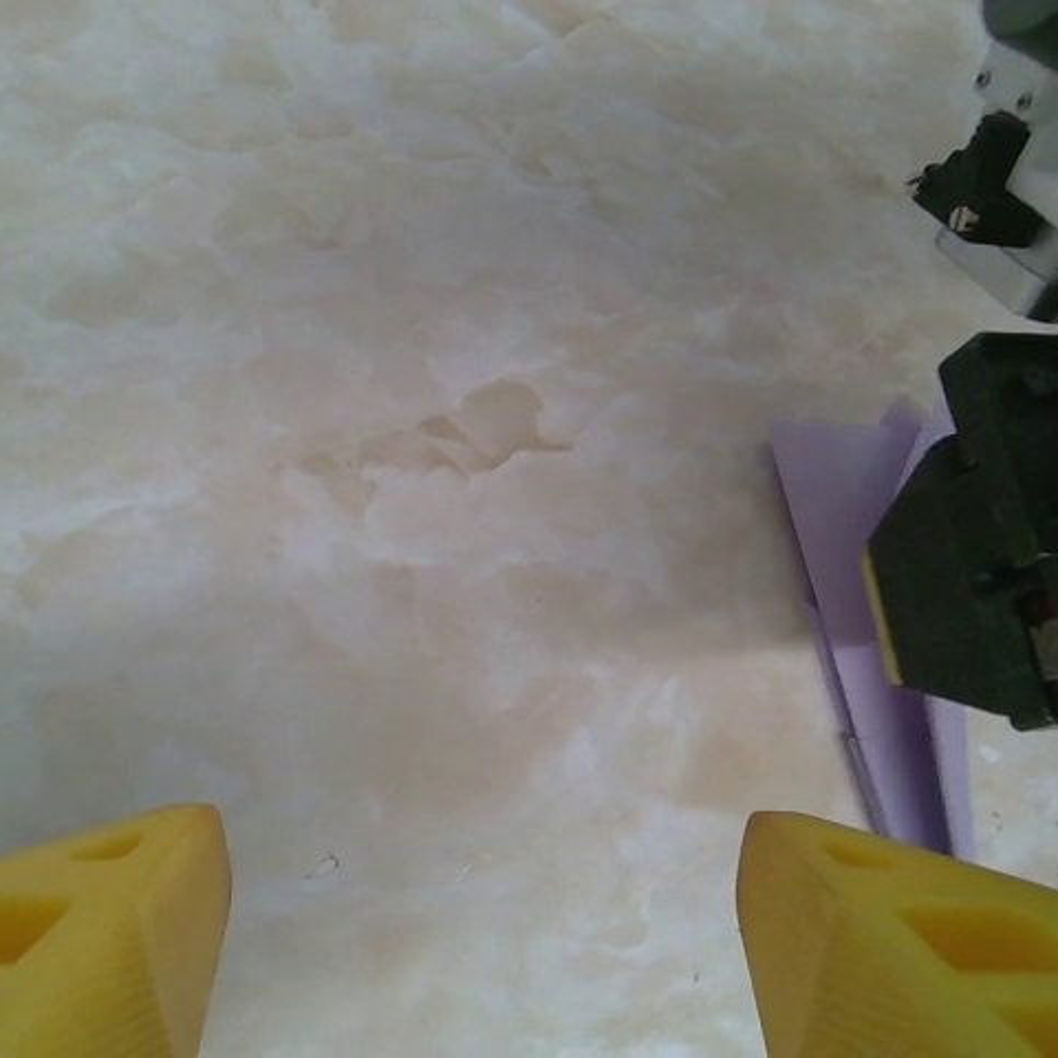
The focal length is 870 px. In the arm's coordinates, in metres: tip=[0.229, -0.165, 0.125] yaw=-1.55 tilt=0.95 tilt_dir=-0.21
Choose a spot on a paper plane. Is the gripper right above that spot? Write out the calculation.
Paper plane: pixel (845, 497)
Where the gripper would land: (328, 906)
Offset right in the image ≈ 0.158 m
Offset up in the image ≈ 0.126 m
Image right, in the arm's axes = (cos(yaw), sin(yaw)) = (cos(-1.55), sin(-1.55)) = (0.021, -1.000)
Image up, in the arm's axes = (-sin(yaw), cos(yaw)) = (1.000, 0.021)
Move = offset right · image right + offset up · image up = 0.158 · (0.021, -1.000) + 0.126 · (1.000, 0.021) = (0.129, -0.155) m
Target = tip + move = (0.229, -0.165) + (0.129, -0.155) = (0.358, -0.320) m
Length of the move = √(0.129² + (-0.155)²) = 0.202 m
Lined up (within 0.02 m)? 0.202 ≥ 0.02, so no
